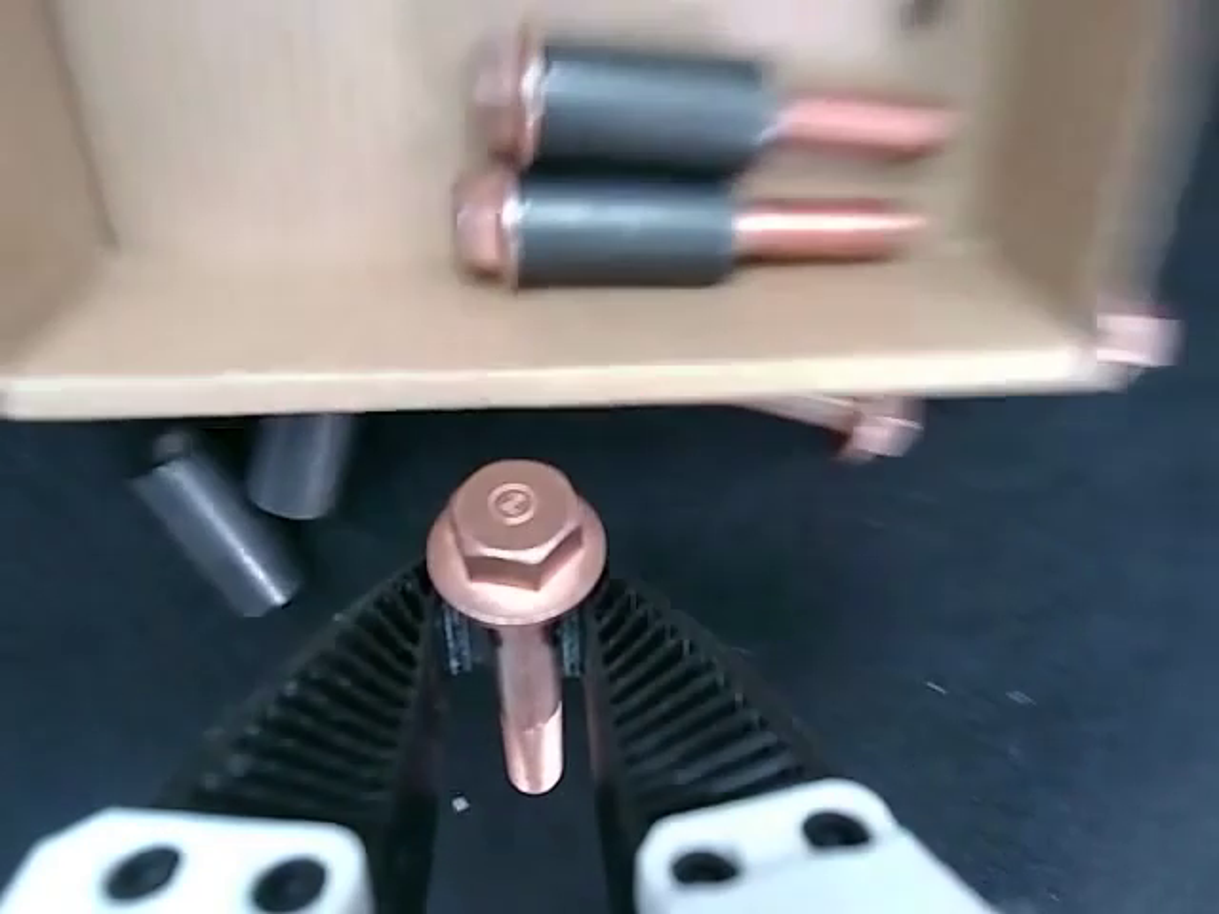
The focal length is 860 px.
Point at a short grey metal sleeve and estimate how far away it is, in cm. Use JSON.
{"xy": [675, 113], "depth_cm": 11.9}
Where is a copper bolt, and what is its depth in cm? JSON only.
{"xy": [519, 541], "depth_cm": 10.9}
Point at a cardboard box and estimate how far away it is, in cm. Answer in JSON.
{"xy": [225, 170], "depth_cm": 13.6}
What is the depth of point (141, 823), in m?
0.074
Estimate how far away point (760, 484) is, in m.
0.158
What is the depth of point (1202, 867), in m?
0.211
